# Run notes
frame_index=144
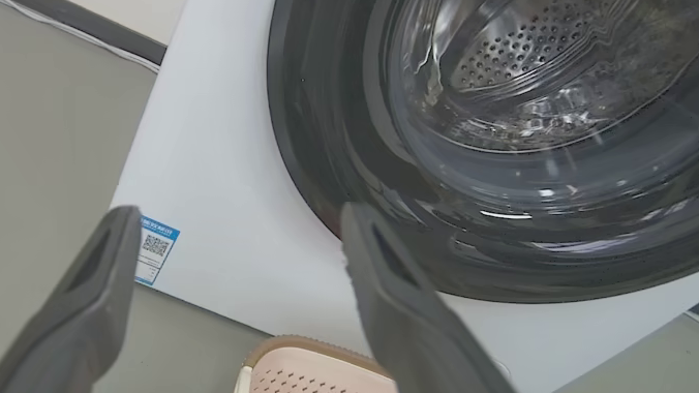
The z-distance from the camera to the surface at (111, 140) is 84cm.
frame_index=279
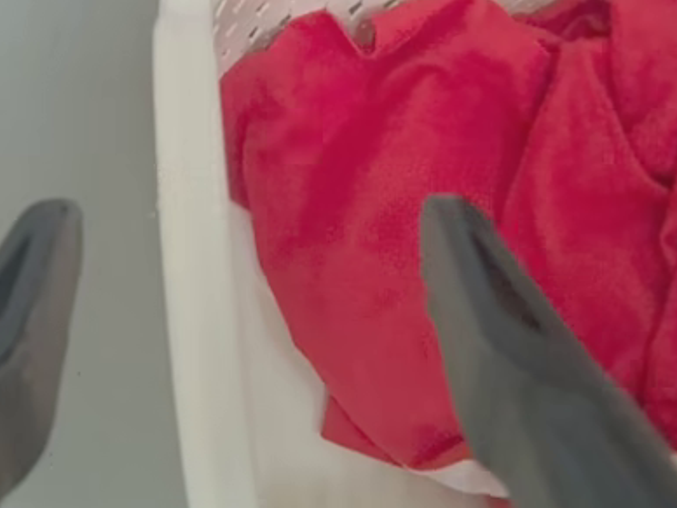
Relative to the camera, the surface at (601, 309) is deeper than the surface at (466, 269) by 17cm.
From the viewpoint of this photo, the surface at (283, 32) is 27cm away.
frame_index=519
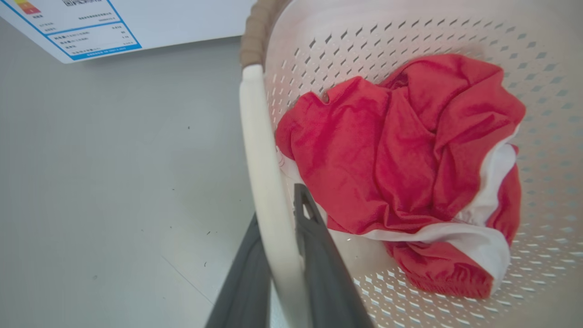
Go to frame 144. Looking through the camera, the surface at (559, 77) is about 53cm away.
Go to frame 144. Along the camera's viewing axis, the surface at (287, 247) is 61cm out.
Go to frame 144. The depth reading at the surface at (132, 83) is 100cm.
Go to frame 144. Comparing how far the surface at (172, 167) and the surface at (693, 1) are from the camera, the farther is the surface at (172, 167).
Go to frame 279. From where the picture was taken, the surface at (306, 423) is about 28cm away.
